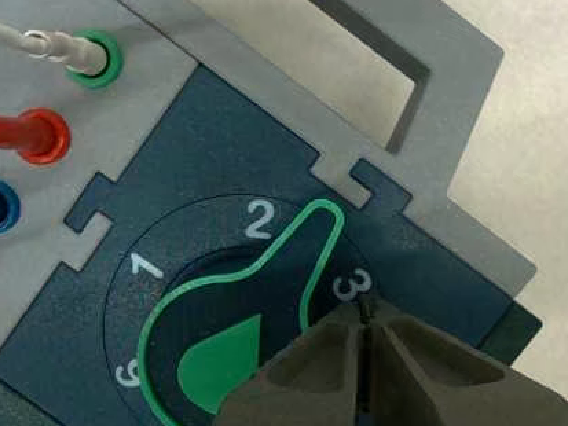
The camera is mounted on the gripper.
Input: In this photo, does the spot at (147, 297) lie less than 33 cm from the point the shot was taken from?
a. No
b. Yes
Output: b
Input: Range to the spot at (230, 66)?
a. 13 cm
b. 7 cm
Output: a
Input: I'd like the distance from the camera to the spot at (106, 133).
a. 14 cm
b. 26 cm
c. 50 cm
Output: a
Input: I'd like the distance from the camera to the spot at (336, 286).
a. 121 cm
b. 28 cm
c. 14 cm
d. 58 cm
Output: c
Input: Estimate the distance from the camera to the spot at (117, 2).
a. 5 cm
b. 13 cm
c. 22 cm
d. 8 cm
Output: b
Input: Would the spot at (195, 73) be more than 7 cm from the camera in this shot?
a. No
b. Yes
Output: b
Input: what is distance between the spot at (147, 297) and the spot at (106, 133)
Output: 4 cm
Input: What depth does the camera see the spot at (182, 191) at?
a. 20 cm
b. 14 cm
Output: b
